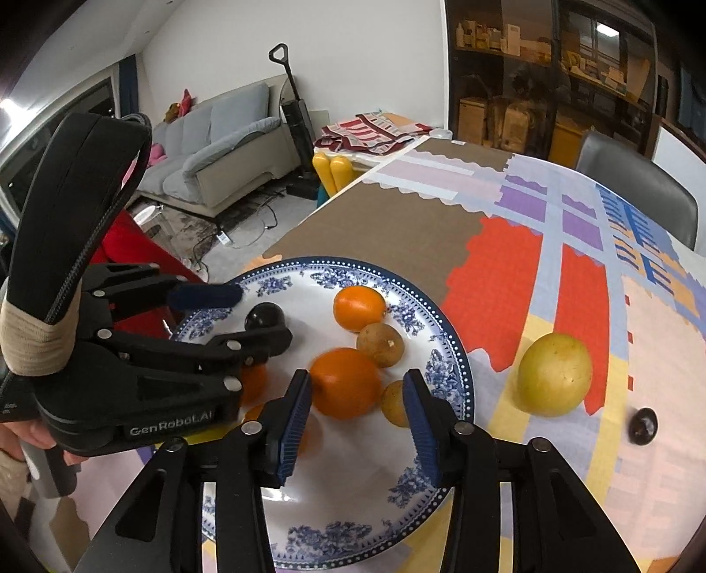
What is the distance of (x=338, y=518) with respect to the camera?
4.15 inches

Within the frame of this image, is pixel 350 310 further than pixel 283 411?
Yes

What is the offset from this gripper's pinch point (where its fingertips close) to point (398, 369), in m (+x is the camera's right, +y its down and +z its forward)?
(0.024, 0.003, 0.030)

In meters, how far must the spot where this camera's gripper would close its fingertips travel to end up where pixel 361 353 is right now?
0.018

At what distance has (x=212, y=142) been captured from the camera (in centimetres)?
180.8

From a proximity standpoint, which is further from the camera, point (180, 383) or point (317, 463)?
point (317, 463)

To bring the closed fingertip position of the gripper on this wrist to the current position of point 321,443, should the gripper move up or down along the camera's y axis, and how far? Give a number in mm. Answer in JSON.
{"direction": "down", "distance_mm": 41}

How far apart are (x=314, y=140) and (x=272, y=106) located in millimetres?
441

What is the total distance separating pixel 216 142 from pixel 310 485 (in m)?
1.727

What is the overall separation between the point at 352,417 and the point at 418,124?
56.15 inches

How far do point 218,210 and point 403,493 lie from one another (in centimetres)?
182.5

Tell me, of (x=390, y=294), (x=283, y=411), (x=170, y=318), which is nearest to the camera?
(x=283, y=411)

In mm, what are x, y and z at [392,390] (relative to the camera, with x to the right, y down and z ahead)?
(18, 44, 135)

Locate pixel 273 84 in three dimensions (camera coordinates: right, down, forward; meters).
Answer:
(-0.585, -1.525, 1.367)

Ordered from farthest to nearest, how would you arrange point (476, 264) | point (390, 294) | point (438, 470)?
point (476, 264), point (390, 294), point (438, 470)

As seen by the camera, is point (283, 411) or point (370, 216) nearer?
point (283, 411)

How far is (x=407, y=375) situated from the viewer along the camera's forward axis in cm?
11.3

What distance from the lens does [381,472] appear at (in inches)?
4.77

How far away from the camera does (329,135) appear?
110.0 centimetres

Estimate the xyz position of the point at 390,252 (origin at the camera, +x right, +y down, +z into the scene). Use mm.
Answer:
(29, -45, 236)

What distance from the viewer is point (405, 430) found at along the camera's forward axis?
5.33 inches

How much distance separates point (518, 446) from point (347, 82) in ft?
5.875

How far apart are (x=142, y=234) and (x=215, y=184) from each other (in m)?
1.348

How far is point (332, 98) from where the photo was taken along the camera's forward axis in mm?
1362

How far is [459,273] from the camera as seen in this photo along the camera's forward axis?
213mm

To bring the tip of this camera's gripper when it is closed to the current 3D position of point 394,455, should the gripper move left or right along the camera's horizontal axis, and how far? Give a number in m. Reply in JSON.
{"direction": "right", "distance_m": 0.018}

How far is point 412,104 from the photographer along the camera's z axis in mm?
1162
